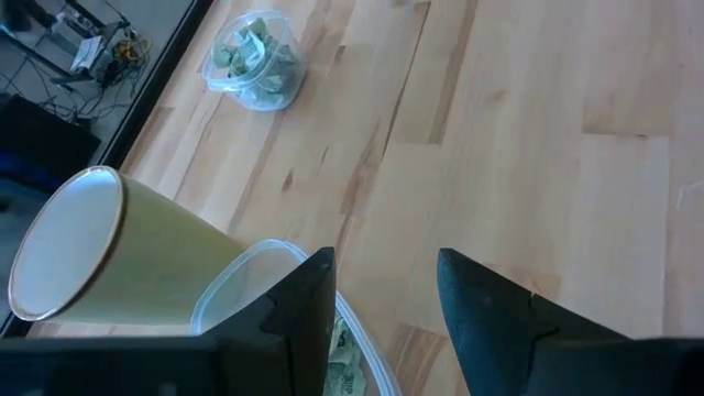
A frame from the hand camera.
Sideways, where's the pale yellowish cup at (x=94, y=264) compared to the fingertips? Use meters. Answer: Left by 0.146 m.
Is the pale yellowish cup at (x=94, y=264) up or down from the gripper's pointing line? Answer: Down.
